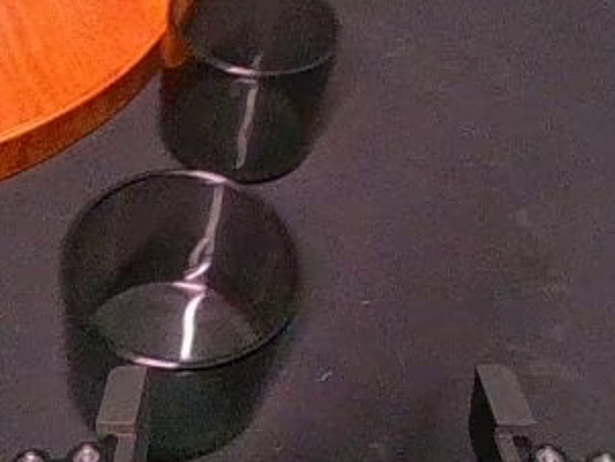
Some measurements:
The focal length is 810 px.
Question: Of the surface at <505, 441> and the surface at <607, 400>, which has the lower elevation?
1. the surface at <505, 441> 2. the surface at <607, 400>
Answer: 2. the surface at <607, 400>

